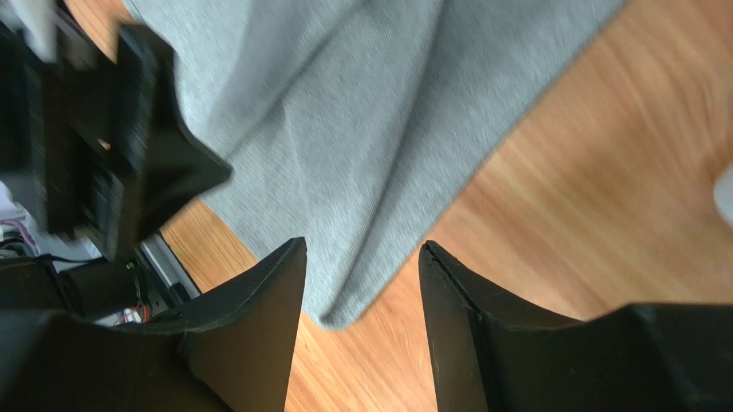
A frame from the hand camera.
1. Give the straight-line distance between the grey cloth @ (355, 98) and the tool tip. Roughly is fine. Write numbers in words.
ten centimetres
